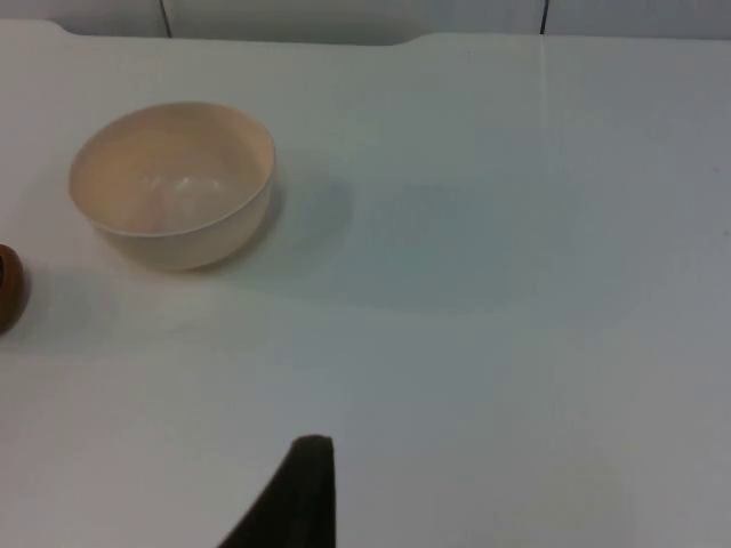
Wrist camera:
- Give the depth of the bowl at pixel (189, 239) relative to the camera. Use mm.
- 461mm
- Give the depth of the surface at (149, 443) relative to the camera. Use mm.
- 431mm
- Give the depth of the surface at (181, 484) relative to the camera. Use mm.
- 413mm
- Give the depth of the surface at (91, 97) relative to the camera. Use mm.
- 671mm
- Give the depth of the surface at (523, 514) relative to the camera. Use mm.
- 394mm
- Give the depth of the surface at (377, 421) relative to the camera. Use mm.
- 434mm
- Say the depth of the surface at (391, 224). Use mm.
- 548mm
